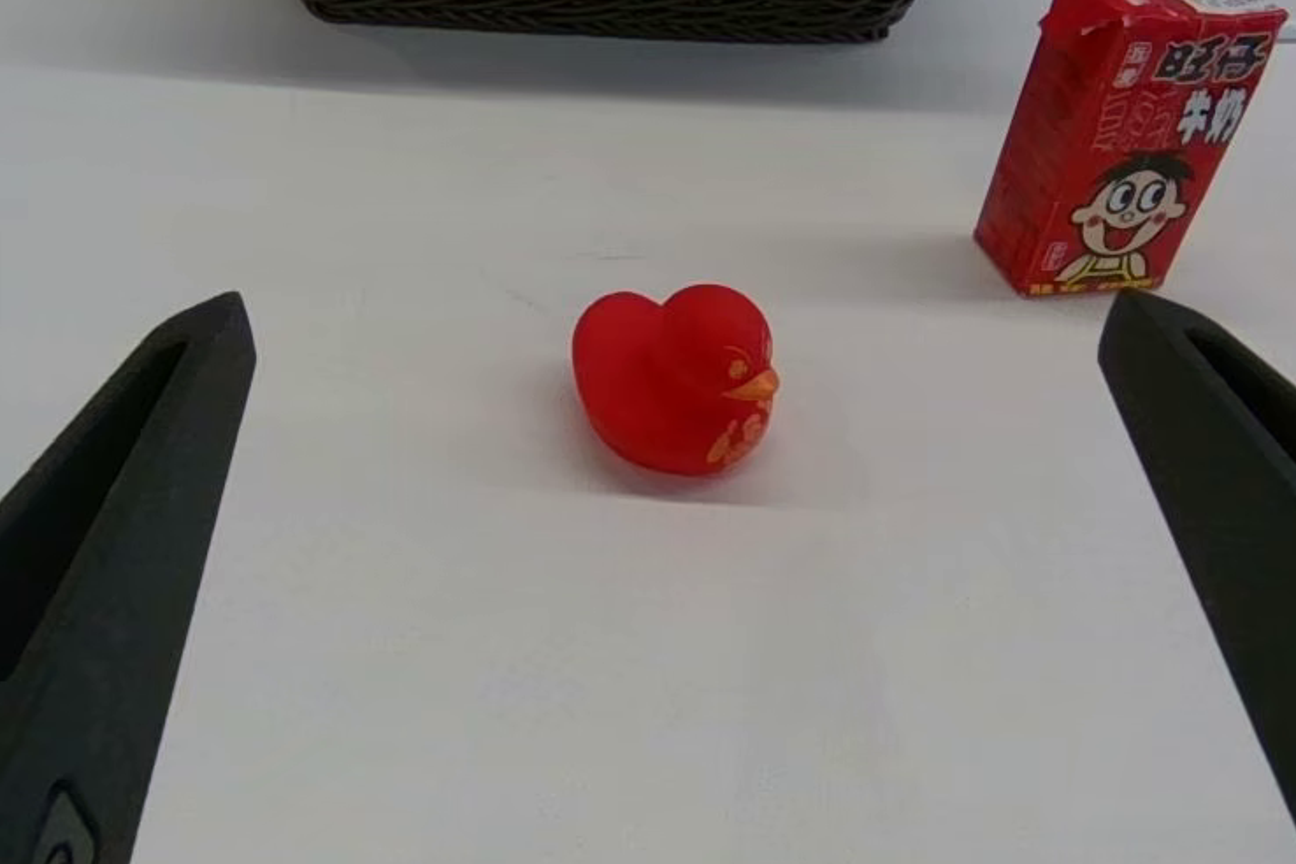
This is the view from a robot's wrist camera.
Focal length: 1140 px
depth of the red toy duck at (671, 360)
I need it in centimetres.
24.5 centimetres
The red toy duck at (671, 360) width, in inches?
1.7 inches
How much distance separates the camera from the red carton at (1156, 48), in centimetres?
27.8 centimetres
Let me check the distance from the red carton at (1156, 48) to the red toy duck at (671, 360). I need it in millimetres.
148 millimetres
